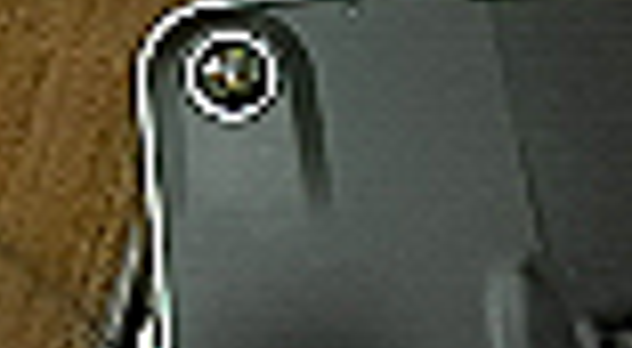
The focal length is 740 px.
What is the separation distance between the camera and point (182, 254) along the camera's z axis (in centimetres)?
42.6

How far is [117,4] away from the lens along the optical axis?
730mm

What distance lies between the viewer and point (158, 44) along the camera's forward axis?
44.4cm

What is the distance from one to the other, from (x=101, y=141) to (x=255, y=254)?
0.337 metres

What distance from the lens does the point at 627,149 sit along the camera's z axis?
46.8cm

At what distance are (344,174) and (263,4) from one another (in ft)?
0.386

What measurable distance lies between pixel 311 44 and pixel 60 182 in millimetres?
351

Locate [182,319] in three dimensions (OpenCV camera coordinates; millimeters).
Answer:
(-73, 81, 417)

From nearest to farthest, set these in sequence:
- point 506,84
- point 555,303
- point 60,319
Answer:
point 555,303 < point 506,84 < point 60,319

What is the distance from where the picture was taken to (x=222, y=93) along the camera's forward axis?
1.460 feet

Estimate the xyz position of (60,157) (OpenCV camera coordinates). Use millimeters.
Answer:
(-233, -15, 710)

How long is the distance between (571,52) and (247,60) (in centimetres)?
21.5

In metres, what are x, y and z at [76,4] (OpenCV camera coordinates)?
(-0.224, -0.162, 0.726)

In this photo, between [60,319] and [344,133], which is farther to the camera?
[60,319]

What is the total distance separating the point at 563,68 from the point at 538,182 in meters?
0.083

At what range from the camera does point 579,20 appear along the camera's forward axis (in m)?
0.487

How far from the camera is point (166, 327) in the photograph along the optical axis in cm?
41.4

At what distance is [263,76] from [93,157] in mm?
317

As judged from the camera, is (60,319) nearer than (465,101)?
No

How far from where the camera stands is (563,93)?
471 mm

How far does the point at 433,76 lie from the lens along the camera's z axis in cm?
45.8

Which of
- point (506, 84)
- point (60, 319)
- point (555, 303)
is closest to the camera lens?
point (555, 303)

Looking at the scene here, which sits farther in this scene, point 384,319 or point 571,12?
point 571,12
